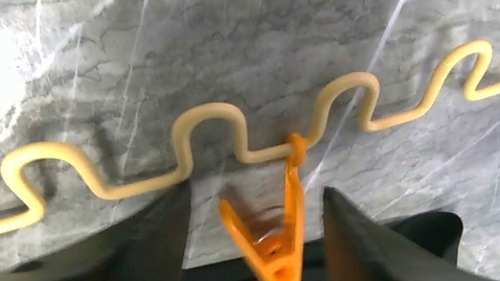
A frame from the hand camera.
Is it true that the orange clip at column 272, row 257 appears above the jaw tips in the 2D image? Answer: No.
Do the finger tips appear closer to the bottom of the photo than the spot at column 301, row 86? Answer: Yes.
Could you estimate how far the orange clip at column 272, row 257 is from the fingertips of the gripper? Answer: 29 millimeters.
